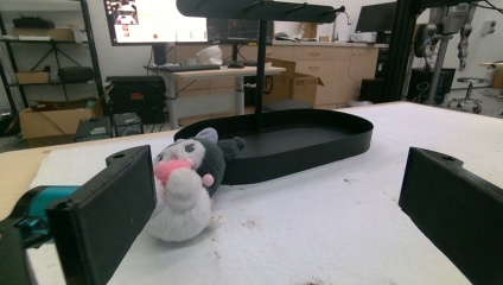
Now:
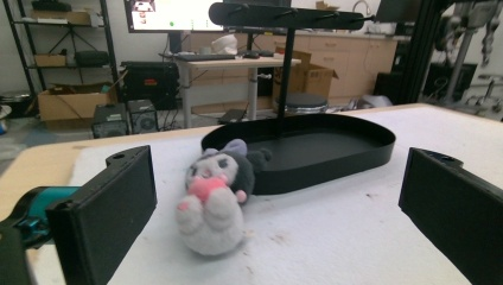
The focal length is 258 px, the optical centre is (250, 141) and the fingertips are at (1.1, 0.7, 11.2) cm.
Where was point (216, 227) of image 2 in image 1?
[177, 208]
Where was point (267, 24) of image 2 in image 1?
[238, 16]
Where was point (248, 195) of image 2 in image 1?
[217, 179]
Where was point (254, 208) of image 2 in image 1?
[227, 196]
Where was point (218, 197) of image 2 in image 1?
[179, 176]
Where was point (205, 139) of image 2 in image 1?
[179, 133]
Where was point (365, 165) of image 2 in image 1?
[344, 153]
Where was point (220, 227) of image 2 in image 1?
[181, 208]
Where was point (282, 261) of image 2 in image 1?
[252, 245]
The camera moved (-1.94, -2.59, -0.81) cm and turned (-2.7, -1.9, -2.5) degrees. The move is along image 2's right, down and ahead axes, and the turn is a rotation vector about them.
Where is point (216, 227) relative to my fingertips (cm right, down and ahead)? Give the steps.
Match in image 1: (177, 208)
Lens distortion: small
Without the rotation = (177, 208) rotated by (2.7, 1.9, 2.5) degrees = (184, 192)
Parallax in y = 192 - 227 = -35 px
Pixels from centre = 192 - 141 = 51 px
Depth = (focal length × move down - pixels from centre × move ahead) / parallax = (258 × (-2.59) - 51 × (-0.81)) / (-35) = (-668.22 - (-41.31)) / (-35) = -626.91 / (-35) = 17.9 cm
Right of the camera = (x - centre x) × depth / focal length = (216 - 250) × 17.9 / 258 = -2.4 cm
Down from the camera = (y - centre y) × depth / focal length = (227 - 141) × 17.9 / 258 = 6.0 cm
Offset = (right, down, depth) - fingertips = (-2.4, 6.0, 17.9) - (1.1, 0.7, 11.2) = (-3.5, 5.3, 6.7) cm
Between the fingers? no
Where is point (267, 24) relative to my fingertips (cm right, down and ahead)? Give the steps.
Match in image 1: (238, 16)
Lens distortion: small
Without the rotation = (238, 16) rotated by (2.7, 1.9, 2.5) degrees = (252, 0)
Parallax in y = 0 - 24 = -24 px
Pixels from centre = 0 - 141 = -141 px
Depth = (focal length × move down - pixels from centre × move ahead) / parallax = (258 × (-2.59) - (-141) × (-0.81)) / (-24) = (-668.22 - 114.21) / (-24) = -782.43 / (-24) = 32.6 cm
Right of the camera = (x - centre x) × depth / focal length = (267 - 250) × 32.6 / 258 = 2.1 cm
Down from the camera = (y - centre y) × depth / focal length = (24 - 141) × 32.6 / 258 = -14.8 cm
Offset = (right, down, depth) - fingertips = (2.1, -14.8, 32.6) - (1.1, 0.7, 11.2) = (1.0, -15.5, 21.4) cm
Between the fingers? no
